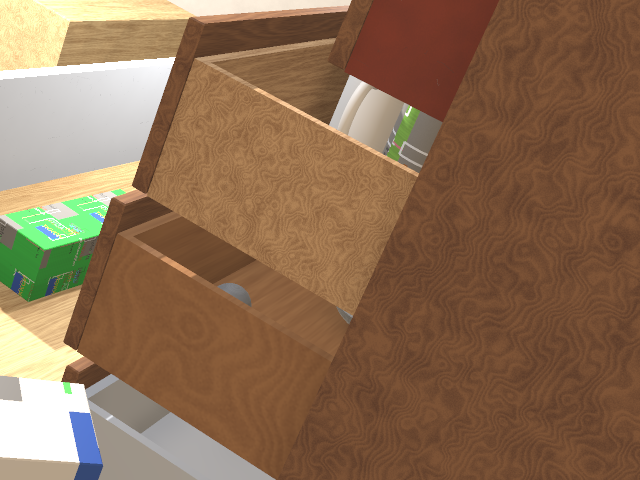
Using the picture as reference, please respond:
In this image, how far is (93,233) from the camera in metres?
1.10

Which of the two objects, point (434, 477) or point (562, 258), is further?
point (434, 477)

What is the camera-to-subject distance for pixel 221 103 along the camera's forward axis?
0.66m

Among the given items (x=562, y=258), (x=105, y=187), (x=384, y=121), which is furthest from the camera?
(x=105, y=187)

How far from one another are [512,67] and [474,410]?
0.20 m

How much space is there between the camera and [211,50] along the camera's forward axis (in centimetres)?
67.1

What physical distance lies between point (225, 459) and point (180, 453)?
43mm

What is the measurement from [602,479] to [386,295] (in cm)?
16.4

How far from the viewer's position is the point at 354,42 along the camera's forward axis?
0.61m

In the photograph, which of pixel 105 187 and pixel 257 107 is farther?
pixel 105 187

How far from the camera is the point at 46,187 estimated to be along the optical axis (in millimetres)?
1307

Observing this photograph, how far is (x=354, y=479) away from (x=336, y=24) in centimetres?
38.5

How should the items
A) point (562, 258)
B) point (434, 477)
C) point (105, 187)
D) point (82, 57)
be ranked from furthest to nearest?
point (82, 57) → point (105, 187) → point (434, 477) → point (562, 258)

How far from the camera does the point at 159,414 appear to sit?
0.94 m

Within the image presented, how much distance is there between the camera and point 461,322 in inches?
23.80

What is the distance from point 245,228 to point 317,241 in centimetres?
5.1

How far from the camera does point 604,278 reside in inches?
22.25

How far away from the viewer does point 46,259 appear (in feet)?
3.43

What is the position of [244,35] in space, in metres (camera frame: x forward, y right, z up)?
(0.704, -0.052, 0.140)

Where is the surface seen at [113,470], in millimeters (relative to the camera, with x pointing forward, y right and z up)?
(762, -154, -171)

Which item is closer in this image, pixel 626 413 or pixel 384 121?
pixel 626 413

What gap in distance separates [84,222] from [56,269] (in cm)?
7.1

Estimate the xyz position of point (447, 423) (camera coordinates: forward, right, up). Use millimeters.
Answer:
(623, 78, -112)
